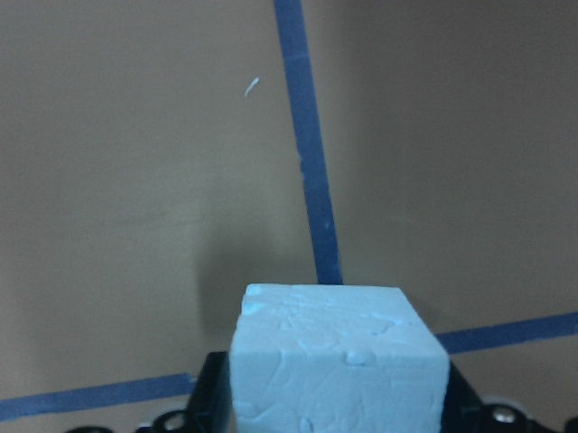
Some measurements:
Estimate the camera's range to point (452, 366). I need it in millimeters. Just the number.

136

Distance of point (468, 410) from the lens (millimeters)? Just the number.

110

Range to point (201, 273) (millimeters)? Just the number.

183

